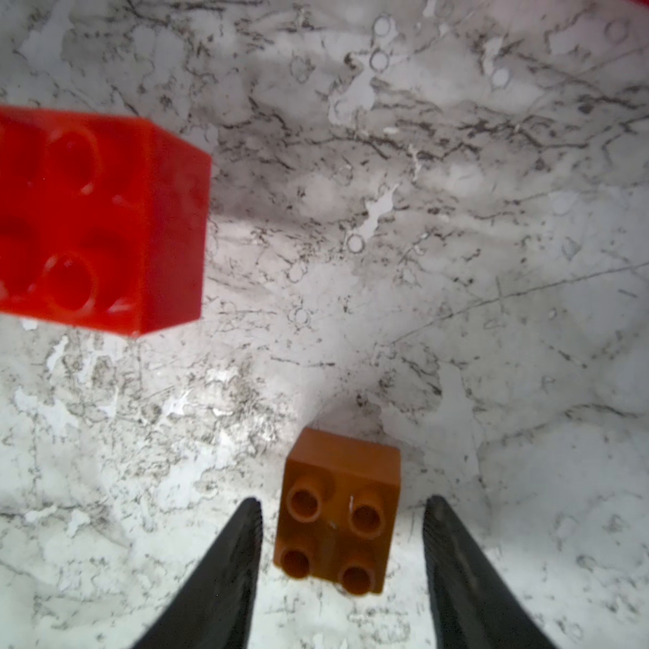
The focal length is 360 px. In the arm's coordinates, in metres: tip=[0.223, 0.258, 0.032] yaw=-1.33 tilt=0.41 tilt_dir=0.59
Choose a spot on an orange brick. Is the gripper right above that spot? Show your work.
Orange brick: at (337, 538)
Where the gripper would land: (346, 522)
Error right in the image ≈ -0.003 m
Error up in the image ≈ -0.004 m
Image right, in the arm's axes = (cos(yaw), sin(yaw)) = (cos(-1.33), sin(-1.33)) = (0.238, -0.971)
Image up, in the arm's axes = (-sin(yaw), cos(yaw)) = (0.971, 0.238)
Move = error right × image right + error up × image up = -0.003 × (0.238, -0.971) + (-0.004) × (0.971, 0.238) = (-0.005, 0.002) m
Target = tip + move = (0.223, 0.258) + (-0.005, 0.002) = (0.218, 0.260) m
Distance to move = √((-0.005)² + 0.002²) = 0.005 m
Lined up (within 0.02 m)? 0.005 < 0.02, so yes
